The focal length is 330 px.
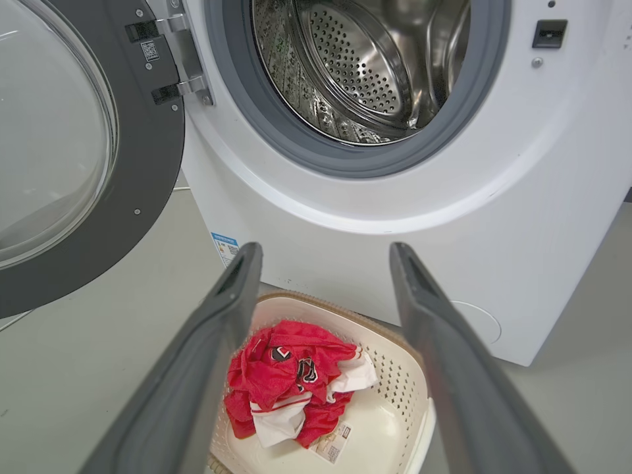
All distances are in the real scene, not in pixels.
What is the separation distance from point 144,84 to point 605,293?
86.0 cm

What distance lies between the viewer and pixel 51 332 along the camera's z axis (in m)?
0.722

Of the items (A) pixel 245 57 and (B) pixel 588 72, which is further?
(A) pixel 245 57

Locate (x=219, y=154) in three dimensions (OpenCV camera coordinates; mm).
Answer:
(-154, -132, 516)

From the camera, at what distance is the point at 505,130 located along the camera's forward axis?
324 mm

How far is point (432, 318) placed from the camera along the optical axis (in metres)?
0.081

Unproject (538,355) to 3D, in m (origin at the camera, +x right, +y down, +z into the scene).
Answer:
(0.377, 0.202, 0.543)

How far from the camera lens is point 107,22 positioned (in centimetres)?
34.9

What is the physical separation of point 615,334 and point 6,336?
125.3 centimetres

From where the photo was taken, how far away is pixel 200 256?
85.7 centimetres

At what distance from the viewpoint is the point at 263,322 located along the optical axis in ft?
1.736

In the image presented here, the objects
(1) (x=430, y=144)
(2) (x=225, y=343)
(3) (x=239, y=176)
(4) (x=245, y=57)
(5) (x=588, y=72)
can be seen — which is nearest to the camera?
(2) (x=225, y=343)

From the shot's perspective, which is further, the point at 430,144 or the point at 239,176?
the point at 239,176

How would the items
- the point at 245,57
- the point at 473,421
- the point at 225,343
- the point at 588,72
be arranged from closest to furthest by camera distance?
the point at 473,421, the point at 225,343, the point at 588,72, the point at 245,57

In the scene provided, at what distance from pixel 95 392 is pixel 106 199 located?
402 millimetres

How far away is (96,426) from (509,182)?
71.6 centimetres

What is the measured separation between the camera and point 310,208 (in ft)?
1.697

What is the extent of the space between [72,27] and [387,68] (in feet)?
1.855

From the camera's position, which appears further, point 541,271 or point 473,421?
point 541,271

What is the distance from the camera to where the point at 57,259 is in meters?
0.412

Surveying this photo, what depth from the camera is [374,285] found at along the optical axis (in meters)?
0.542

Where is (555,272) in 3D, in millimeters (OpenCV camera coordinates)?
(283, 41, 376)

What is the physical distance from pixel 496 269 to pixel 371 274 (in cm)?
18.2
